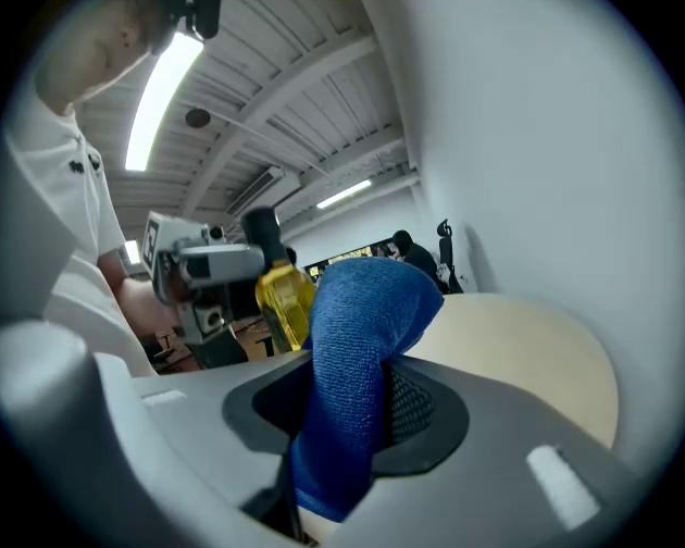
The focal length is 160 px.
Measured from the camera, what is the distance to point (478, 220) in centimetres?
98.2

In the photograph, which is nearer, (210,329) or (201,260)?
(201,260)

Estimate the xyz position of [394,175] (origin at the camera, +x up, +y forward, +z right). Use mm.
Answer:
(2330, 3440, 1213)

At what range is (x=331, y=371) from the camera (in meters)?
0.07

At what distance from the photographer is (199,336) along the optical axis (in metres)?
0.14

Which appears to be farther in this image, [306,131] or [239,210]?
[239,210]

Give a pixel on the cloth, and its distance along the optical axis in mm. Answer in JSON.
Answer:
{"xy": [352, 365], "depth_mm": 73}

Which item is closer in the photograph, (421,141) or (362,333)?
(362,333)

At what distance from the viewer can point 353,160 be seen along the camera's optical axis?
7.608 feet

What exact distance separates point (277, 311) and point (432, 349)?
0.49 m

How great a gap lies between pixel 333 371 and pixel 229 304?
160 mm

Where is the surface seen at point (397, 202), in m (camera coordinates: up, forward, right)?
(1.745, 3.712, 1.339)

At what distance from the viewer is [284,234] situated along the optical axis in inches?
186.53

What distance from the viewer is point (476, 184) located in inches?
31.80

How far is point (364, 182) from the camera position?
2653 mm

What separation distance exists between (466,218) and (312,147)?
2.30m

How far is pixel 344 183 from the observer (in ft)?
11.83

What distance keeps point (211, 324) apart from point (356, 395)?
178 millimetres

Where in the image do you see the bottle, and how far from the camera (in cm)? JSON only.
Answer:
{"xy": [283, 307], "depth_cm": 11.6}
